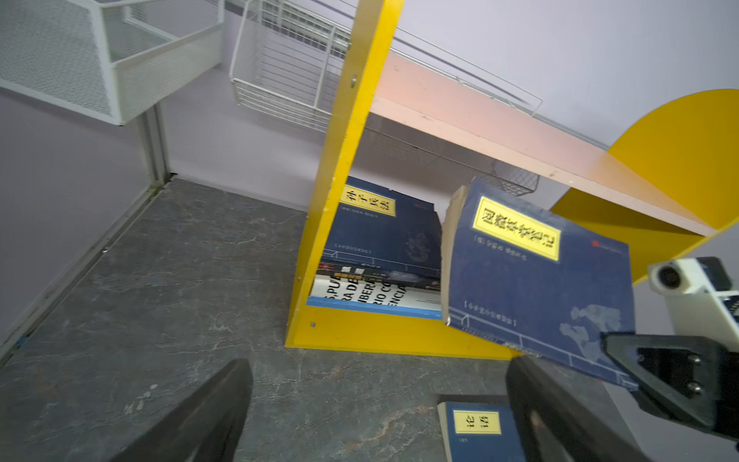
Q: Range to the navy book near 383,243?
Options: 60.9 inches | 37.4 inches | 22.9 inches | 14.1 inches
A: 14.1 inches
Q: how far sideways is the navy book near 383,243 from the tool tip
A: right 0.7 inches
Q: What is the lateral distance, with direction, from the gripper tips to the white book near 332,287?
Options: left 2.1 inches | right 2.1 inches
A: left 2.1 inches
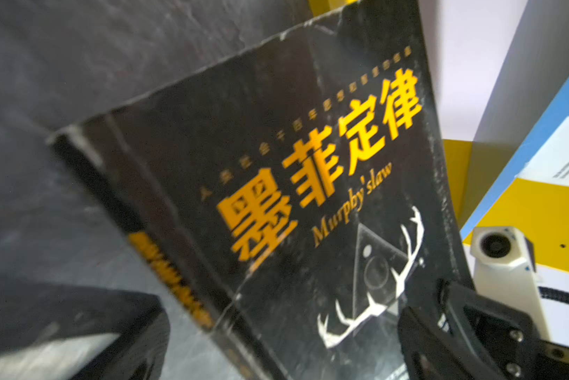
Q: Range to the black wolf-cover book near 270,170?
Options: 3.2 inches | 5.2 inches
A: 3.2 inches
